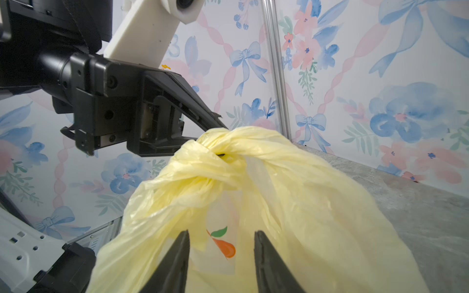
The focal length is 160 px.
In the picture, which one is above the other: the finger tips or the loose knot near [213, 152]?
The loose knot near [213, 152]

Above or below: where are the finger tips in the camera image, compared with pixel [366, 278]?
Above

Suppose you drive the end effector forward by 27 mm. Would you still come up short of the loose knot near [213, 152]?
Yes

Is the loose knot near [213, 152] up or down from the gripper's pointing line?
Up

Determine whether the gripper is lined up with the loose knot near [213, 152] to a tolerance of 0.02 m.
No

